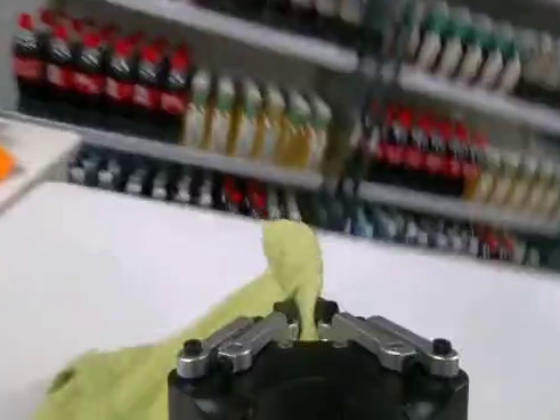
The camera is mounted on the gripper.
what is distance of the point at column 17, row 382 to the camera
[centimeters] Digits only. 29.3
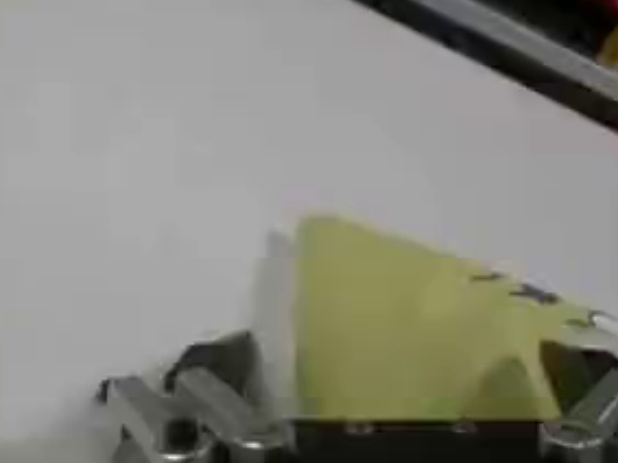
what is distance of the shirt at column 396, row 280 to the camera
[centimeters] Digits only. 29.9
